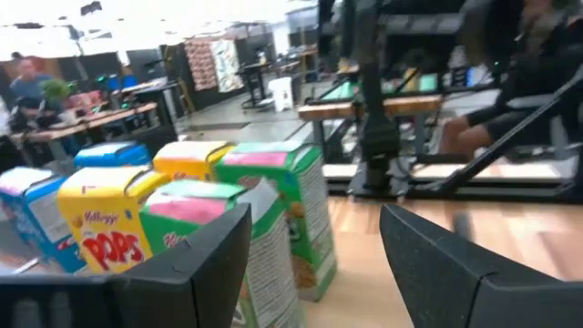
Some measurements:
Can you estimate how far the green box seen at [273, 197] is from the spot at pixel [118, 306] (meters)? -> 0.111 metres
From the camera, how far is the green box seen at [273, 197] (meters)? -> 0.146 metres
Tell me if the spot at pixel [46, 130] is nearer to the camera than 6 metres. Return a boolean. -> true
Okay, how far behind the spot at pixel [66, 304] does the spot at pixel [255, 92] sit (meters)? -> 5.838 metres
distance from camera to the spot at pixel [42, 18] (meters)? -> 3.390 metres
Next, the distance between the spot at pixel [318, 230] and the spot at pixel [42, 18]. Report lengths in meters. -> 4.664 metres
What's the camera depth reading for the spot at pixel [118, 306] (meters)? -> 0.036 metres
